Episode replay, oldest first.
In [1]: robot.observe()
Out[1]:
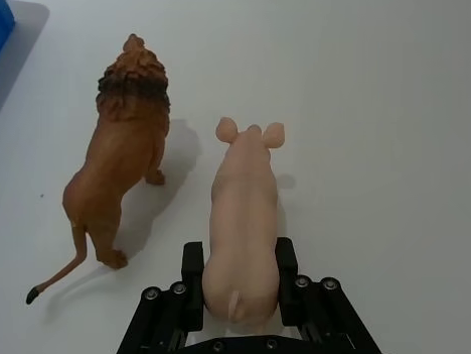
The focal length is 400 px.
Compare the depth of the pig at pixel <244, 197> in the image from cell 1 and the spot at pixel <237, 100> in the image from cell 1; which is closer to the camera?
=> The pig at pixel <244, 197> in the image from cell 1
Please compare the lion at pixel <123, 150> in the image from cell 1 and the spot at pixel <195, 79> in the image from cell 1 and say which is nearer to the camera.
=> The lion at pixel <123, 150> in the image from cell 1
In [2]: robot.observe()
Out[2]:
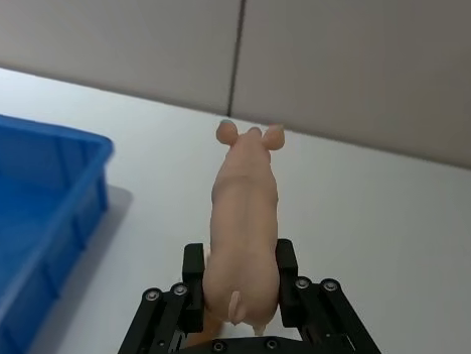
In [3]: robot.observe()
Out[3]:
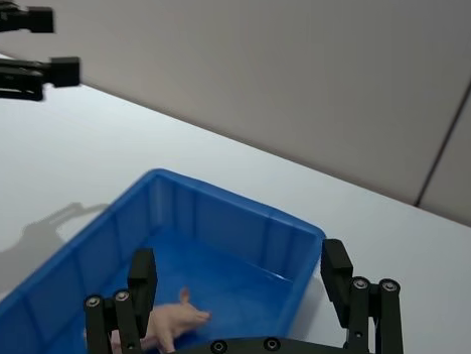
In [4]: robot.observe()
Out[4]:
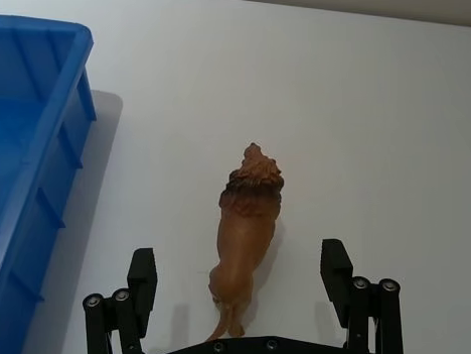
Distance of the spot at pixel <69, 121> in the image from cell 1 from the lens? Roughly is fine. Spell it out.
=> Nine inches
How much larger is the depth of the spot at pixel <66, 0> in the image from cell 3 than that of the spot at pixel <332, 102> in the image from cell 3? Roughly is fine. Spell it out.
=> Five inches
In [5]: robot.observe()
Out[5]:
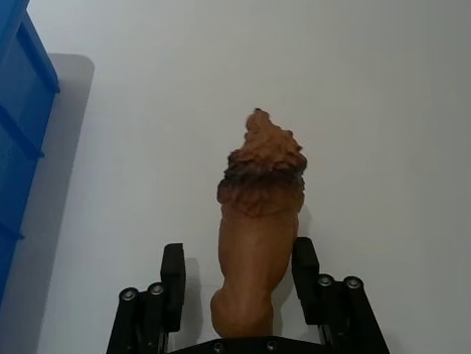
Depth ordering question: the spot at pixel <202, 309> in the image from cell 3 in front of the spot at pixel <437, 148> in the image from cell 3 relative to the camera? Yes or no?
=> Yes
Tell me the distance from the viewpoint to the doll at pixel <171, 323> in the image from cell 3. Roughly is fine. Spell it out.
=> Twelve inches
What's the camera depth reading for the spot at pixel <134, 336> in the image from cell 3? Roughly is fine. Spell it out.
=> Five inches
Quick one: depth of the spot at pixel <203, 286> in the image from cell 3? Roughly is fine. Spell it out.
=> Fourteen inches
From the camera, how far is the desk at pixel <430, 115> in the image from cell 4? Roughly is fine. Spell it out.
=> Fourteen inches
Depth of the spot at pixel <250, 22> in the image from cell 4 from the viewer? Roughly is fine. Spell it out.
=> Sixteen inches
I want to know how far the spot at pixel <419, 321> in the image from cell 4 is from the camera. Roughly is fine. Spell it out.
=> Ten inches
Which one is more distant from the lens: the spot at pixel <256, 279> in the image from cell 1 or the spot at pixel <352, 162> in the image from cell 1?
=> The spot at pixel <352, 162> in the image from cell 1
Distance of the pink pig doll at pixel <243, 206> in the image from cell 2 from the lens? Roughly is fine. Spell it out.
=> Six inches
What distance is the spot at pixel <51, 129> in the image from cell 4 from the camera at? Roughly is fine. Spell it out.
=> Eight inches
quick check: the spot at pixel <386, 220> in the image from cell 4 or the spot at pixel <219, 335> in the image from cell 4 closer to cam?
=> The spot at pixel <219, 335> in the image from cell 4
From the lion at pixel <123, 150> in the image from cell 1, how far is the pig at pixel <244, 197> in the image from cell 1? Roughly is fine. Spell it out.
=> Two inches
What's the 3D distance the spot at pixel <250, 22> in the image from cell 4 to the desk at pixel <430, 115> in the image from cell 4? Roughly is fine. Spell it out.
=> Eight inches
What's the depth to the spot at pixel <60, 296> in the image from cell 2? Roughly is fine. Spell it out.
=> Twelve inches
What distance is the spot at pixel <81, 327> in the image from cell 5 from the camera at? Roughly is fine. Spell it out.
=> Seven inches
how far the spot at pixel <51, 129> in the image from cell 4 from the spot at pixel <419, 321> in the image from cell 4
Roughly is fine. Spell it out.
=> Nine inches
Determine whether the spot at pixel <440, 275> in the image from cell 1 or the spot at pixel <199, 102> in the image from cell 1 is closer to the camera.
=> The spot at pixel <440, 275> in the image from cell 1
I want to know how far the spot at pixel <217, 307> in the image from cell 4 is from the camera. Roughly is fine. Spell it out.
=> Nine inches
